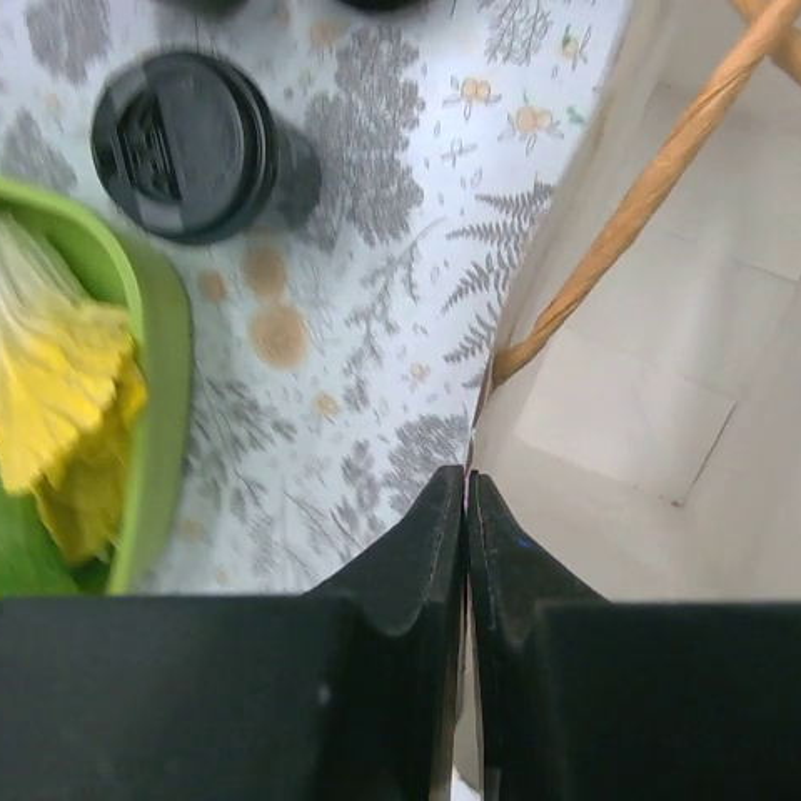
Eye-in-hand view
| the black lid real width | 8.5 cm |
